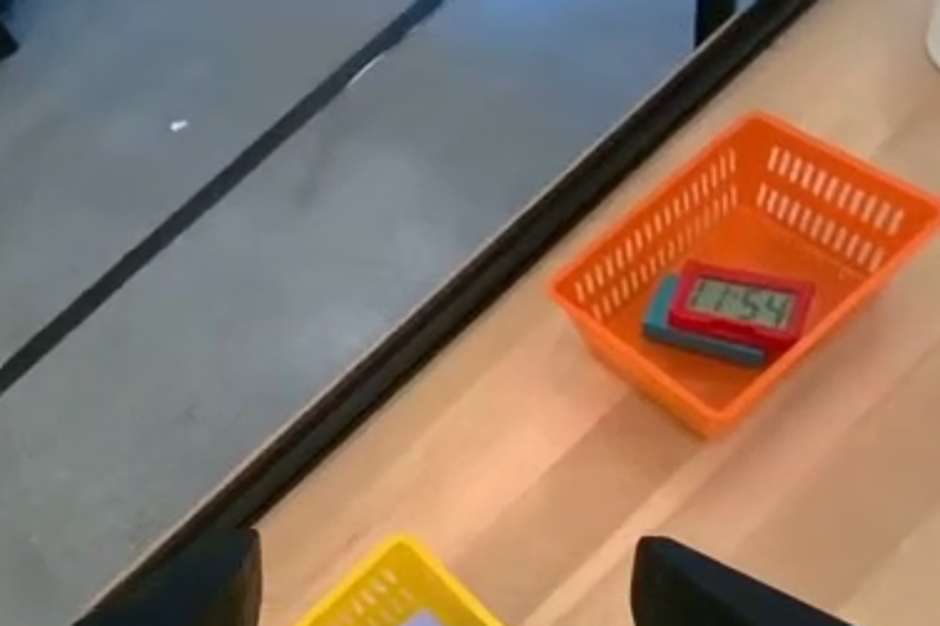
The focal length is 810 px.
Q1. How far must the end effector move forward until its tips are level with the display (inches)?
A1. The approach-axis offset between the TCP and the display is 11.9 inches.

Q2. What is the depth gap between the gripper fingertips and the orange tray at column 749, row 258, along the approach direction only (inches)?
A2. Along where the gripper points, the separation between its tips and the orange tray is 14.0 inches.

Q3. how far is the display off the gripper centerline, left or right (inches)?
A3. The sideways correction needed to align the end effector with the display is 6.6 inches to the right.

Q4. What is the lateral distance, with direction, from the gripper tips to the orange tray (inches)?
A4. The arm's lateral step to align the jaws with the orange tray is 7.8 inches to the right.

